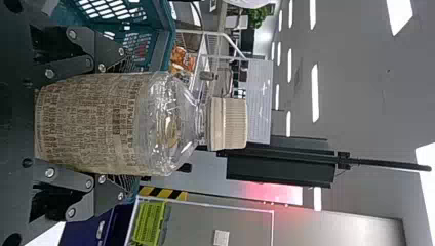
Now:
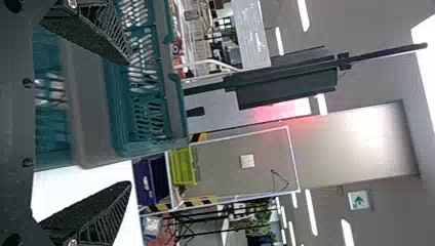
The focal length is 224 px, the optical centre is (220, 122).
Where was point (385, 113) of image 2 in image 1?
[382, 228]
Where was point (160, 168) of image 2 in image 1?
[124, 217]
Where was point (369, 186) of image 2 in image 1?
out of view
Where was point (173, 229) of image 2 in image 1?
out of view
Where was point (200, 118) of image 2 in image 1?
[186, 175]
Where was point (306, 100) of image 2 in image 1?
[300, 190]
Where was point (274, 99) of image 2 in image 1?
[264, 179]
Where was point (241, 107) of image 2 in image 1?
[228, 176]
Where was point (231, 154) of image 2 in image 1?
[206, 224]
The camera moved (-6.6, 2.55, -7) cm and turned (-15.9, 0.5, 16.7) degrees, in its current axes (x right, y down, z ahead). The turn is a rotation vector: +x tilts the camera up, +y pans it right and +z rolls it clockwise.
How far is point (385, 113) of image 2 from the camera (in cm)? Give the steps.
Match in image 1: (382, 228)
Lens distortion: small
With the camera's turn undone = (382, 228) rotated by (15.9, -0.5, -16.7) degrees = (383, 114)
Disparity in x = 383 - 385 = -2 px, too small to triangulate
Estimated depth ≈ 210.4 cm
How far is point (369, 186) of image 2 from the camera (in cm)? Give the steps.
Match in image 1: out of view, so can't triangulate
Estimated depth ≈ 285.4 cm
